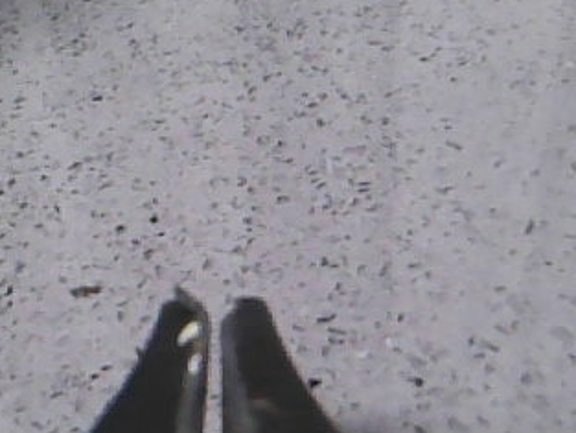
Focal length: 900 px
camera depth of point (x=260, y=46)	238mm
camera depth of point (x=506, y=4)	247mm
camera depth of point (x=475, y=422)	155mm
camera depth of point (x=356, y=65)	230mm
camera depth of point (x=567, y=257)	180mm
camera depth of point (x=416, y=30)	240mm
